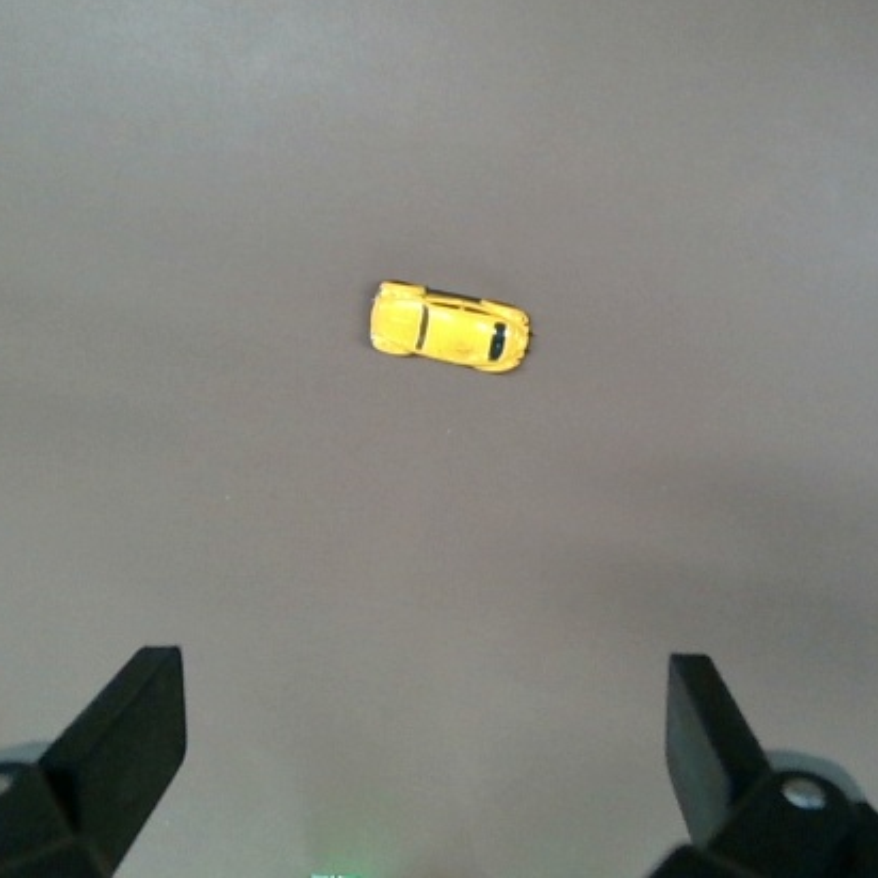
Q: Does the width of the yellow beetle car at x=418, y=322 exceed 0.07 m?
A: No
